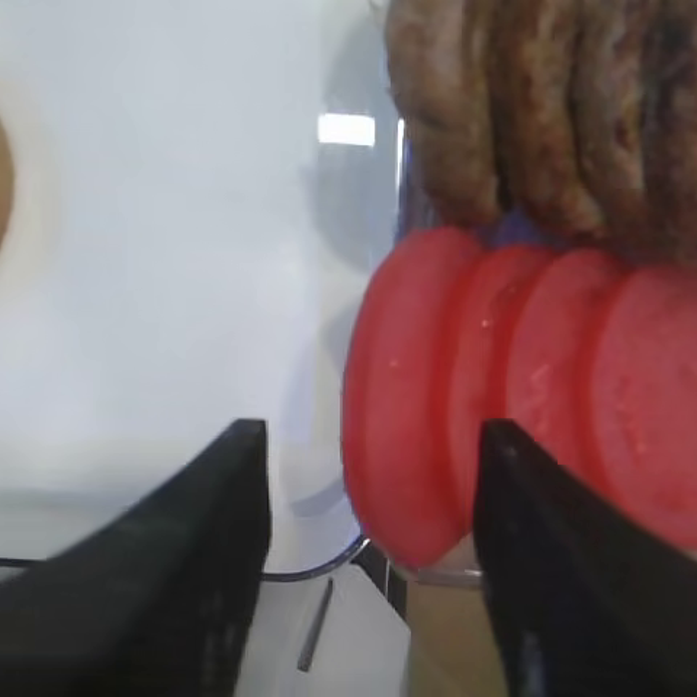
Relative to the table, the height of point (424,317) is 0.062 m.
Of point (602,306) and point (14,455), point (602,306) is higher.
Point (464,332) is 0.054 m above the table.
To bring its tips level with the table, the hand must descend 0.103 m.
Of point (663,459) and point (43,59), point (43,59) is lower.
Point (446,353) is 0.057 m above the table.
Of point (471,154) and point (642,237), point (642,237) is lower.
